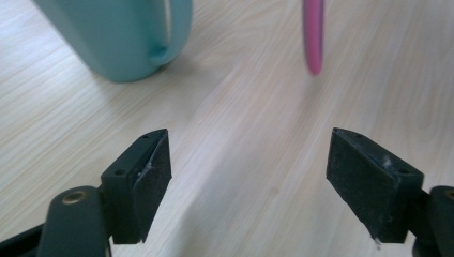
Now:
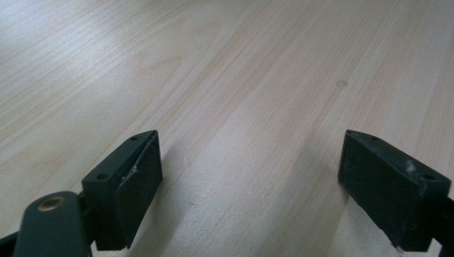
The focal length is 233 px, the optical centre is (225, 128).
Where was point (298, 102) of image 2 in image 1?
[237, 207]
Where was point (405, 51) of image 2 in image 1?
hidden
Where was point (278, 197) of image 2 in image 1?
out of view
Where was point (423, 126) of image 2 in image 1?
[339, 228]
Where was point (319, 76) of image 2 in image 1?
[258, 178]
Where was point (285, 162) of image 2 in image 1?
out of view
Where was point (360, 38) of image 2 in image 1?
[297, 135]
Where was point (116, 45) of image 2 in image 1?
[78, 147]
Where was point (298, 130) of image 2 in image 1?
[235, 237]
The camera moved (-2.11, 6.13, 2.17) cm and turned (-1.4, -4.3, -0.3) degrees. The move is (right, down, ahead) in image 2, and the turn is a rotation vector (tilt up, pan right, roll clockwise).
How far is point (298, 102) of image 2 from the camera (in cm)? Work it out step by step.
Same point in image 1: (237, 207)
Lens distortion: small
With the camera's turn undone = (237, 207) rotated by (1.4, 4.3, 0.3) degrees = (254, 201)
Shift in y = 201 − 102 = 99 px
Pixels from centre = 201 − 128 = 73 px
Depth = (focal length × move down − pixels from centre × move ahead) ÷ shift = (233 × 6.13 − 73 × 2.17) ÷ 99 = (1428.29 − 158.41) ÷ 99 = 1269.88 ÷ 99 = 12.8 cm
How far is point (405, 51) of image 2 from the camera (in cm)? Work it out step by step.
Same point in image 1: hidden, so can't triangulate
Depth by eye ≈ 14.6 cm
